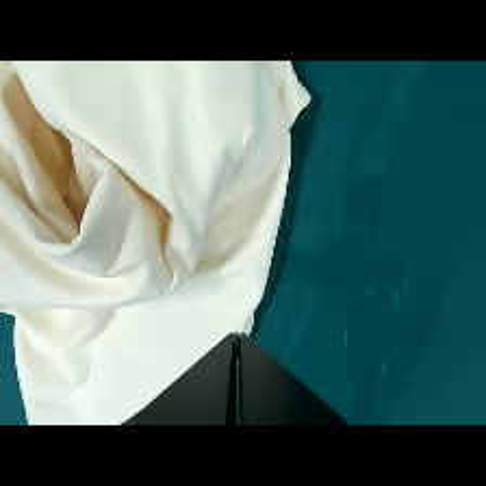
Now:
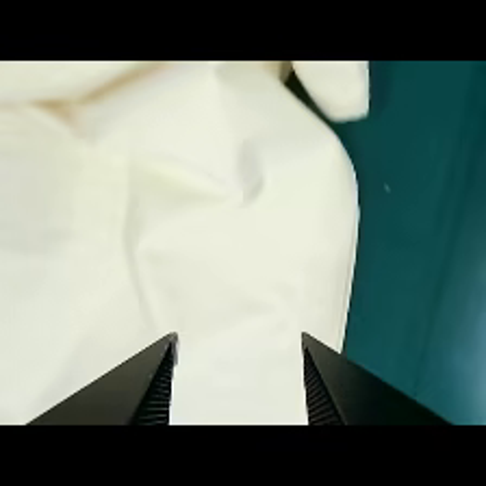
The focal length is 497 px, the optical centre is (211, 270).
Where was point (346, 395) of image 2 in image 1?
on the gripper
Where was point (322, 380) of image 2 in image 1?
on the gripper
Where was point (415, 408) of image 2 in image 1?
on the gripper
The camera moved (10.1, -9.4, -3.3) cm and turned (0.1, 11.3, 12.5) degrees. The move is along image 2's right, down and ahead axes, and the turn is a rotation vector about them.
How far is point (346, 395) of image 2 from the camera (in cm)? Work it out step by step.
Same point in image 1: it moves with the camera, so can't triangulate
Depth by eye ≈ 12.2 cm
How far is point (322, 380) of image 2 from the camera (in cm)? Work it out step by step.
Same point in image 1: it moves with the camera, so can't triangulate
Depth by eye ≈ 14.0 cm
